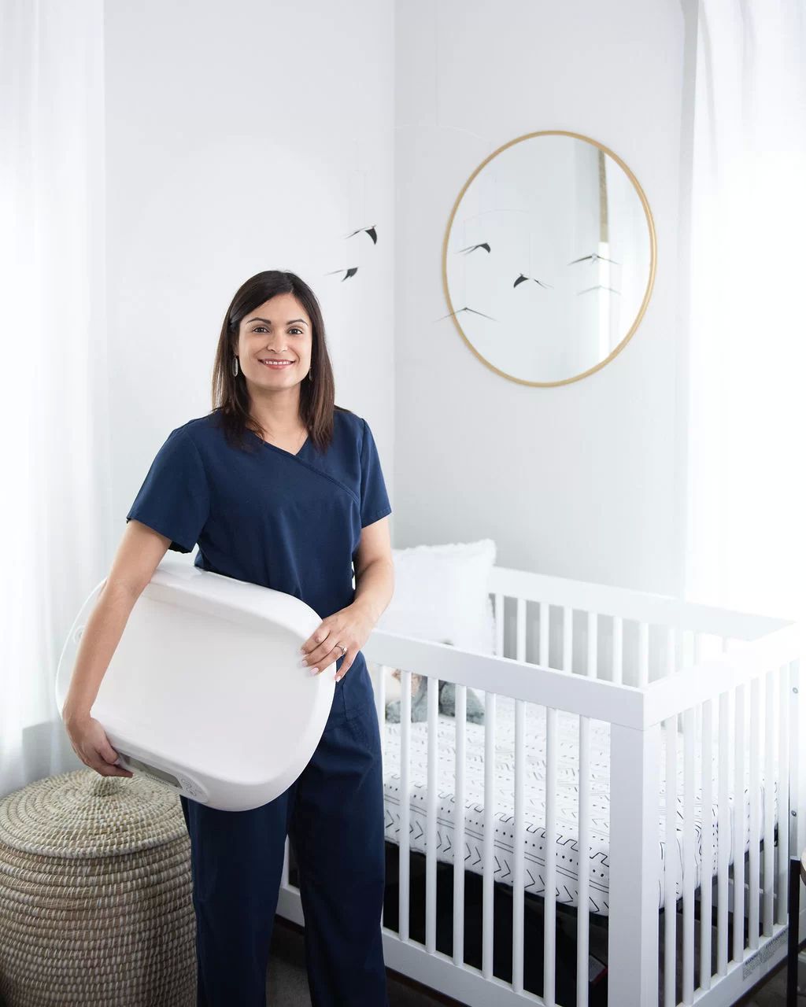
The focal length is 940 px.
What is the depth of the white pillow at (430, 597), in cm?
236.3
